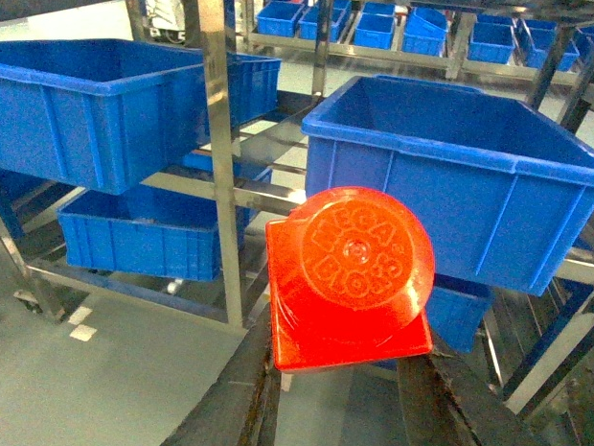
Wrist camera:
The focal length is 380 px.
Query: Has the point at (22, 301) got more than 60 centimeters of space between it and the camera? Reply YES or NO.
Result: YES.
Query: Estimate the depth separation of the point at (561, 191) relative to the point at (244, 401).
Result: Roughly 34.0 centimeters.
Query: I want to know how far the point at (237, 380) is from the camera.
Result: Roughly 6.8 centimeters.
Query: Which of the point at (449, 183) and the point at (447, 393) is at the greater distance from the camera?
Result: The point at (449, 183).
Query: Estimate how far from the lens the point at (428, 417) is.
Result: Roughly 7.4 centimeters.
